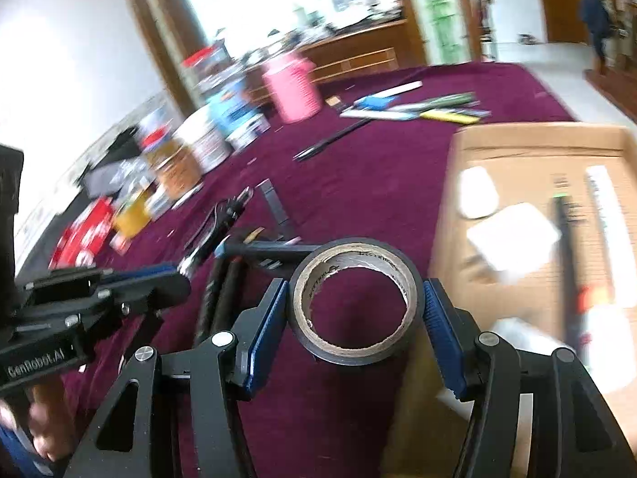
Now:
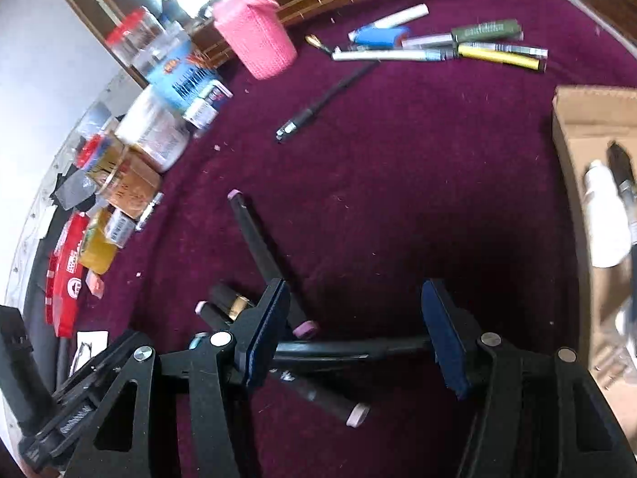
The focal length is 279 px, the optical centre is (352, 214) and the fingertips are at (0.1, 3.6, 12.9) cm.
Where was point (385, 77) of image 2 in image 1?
[373, 129]
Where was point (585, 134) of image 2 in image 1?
[486, 157]
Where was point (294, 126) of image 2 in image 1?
[308, 153]
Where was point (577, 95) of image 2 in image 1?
[478, 129]
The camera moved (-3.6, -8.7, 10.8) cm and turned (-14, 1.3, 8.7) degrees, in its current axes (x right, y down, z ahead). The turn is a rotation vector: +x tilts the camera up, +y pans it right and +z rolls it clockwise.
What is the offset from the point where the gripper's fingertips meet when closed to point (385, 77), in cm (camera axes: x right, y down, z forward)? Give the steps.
Same point in image 1: (373, 129)
Lens distortion: too large to triangulate
Depth by eye ≈ 25.5 cm
Right of the camera ≈ 3.3 cm
Down from the camera ≈ -13.8 cm
Offset = (right, down, depth) - fingertips = (3.3, -13.8, 25.5) - (0.1, 3.6, 12.9) = (3.2, -17.4, 12.6) cm
If I closed now, would that point be between the fingertips? no
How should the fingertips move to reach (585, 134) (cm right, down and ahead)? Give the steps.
Same point in image 1: (486, 157)
Lens distortion: too large to triangulate
Depth by eye ≈ 13.5 cm
Right of the camera ≈ 15.9 cm
Down from the camera ≈ -5.5 cm
Offset = (right, down, depth) - fingertips = (15.9, -5.5, 13.5) - (0.1, 3.6, 12.9) = (15.8, -9.1, 0.6) cm
If I closed now, would that point be between the fingertips? no
